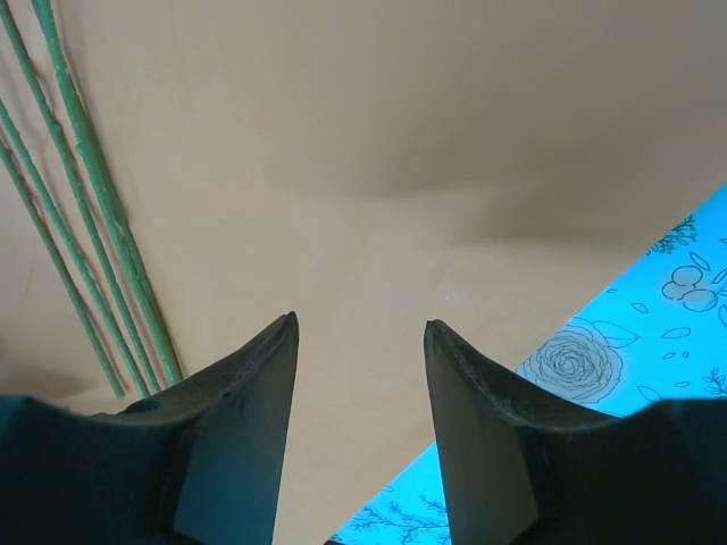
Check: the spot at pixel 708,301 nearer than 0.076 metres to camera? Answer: No
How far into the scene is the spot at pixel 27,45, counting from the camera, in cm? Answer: Roughly 23.4 centimetres
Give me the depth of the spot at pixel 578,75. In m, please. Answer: Roughly 0.138 metres
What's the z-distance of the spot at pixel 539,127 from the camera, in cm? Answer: Roughly 14.8 centimetres
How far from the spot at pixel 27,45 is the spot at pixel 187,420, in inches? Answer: Roughly 10.6 inches
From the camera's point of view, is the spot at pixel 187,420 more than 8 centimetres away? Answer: No
